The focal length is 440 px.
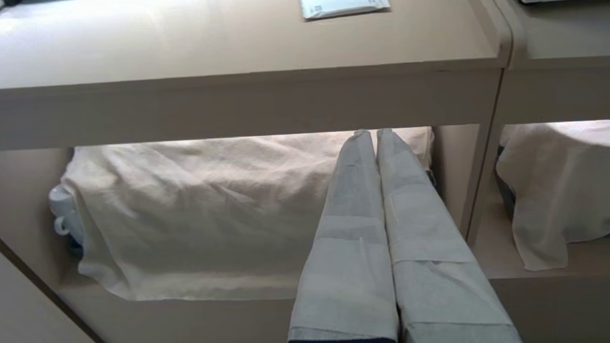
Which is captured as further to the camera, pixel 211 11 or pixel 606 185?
pixel 606 185

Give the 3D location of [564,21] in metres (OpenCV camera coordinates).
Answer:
(0.335, -0.193, 0.544)

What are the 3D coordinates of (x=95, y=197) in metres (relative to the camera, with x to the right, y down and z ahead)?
(-0.419, 0.053, 0.907)

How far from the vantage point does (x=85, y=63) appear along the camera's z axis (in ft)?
1.969

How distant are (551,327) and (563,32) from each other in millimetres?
740

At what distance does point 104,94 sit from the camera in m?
0.569

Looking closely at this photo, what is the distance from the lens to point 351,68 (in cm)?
52.2

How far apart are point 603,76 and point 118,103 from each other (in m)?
0.604

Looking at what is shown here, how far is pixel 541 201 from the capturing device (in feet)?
2.752

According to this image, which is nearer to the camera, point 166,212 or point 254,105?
point 254,105

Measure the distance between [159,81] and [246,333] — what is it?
0.693 metres

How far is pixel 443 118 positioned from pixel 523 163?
384 millimetres

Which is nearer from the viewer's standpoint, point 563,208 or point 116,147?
point 563,208

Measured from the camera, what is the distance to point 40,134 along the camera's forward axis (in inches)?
24.66

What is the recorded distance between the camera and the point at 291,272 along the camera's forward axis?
0.900 metres

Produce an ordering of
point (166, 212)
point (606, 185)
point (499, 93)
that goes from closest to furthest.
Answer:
point (499, 93), point (606, 185), point (166, 212)

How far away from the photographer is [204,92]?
55.9 cm

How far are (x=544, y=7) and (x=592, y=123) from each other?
0.303 m

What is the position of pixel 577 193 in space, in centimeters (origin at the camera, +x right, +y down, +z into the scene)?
(51.1, 4.1, 79.0)

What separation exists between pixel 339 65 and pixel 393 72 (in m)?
0.065

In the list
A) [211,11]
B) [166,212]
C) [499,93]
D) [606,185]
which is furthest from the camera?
[166,212]

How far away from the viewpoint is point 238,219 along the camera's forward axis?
88.5 cm

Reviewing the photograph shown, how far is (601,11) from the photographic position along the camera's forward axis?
55.1 centimetres
